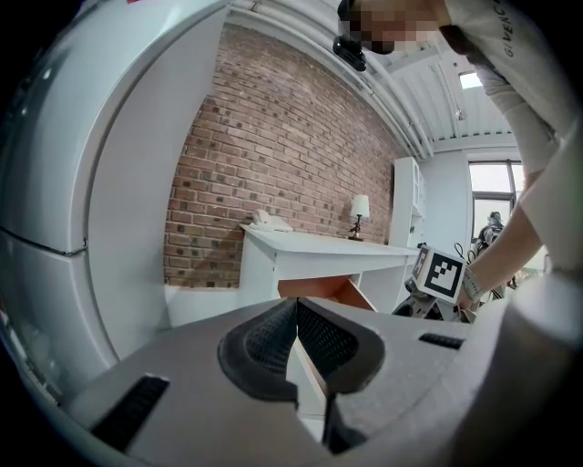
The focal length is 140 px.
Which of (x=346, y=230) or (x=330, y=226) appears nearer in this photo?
(x=330, y=226)

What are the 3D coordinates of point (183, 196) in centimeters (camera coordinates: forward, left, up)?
(57.7, 55.5, 18.0)

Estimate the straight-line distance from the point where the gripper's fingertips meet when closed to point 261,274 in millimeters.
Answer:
276

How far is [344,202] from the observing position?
1.14 metres

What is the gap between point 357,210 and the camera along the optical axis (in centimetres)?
103.6

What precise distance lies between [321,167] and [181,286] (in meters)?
1.19

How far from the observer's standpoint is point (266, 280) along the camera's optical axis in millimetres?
326

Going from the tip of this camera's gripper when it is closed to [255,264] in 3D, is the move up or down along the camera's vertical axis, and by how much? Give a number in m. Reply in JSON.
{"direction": "down", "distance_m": 0.052}

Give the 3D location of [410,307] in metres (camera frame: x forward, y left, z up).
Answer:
(0.186, -0.211, -0.137)

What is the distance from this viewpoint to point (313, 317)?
78mm

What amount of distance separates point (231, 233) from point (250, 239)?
251 mm

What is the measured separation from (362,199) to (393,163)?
127.5 cm

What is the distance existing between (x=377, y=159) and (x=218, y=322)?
6.211 feet

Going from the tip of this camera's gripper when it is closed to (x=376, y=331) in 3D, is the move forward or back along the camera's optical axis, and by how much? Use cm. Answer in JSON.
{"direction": "back", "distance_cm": 6.2}

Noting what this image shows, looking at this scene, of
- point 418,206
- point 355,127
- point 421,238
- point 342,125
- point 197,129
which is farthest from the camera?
point 421,238

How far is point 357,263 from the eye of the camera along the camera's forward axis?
1.336 feet

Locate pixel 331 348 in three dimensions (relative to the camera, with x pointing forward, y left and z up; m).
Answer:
(0.061, -0.021, -0.064)

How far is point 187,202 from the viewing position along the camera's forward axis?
0.59 meters

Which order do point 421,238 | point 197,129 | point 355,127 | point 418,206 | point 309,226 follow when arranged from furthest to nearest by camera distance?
point 421,238, point 418,206, point 355,127, point 309,226, point 197,129

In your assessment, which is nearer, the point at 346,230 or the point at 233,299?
the point at 233,299

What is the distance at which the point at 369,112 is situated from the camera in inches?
49.65

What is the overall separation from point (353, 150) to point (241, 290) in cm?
145.4

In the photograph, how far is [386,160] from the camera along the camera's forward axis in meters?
1.49

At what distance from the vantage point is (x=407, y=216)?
1.34 m

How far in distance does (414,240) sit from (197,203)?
260.7 cm

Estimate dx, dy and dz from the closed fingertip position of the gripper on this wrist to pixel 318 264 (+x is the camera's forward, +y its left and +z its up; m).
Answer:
(0.220, -0.053, -0.027)

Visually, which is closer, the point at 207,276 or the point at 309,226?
the point at 207,276
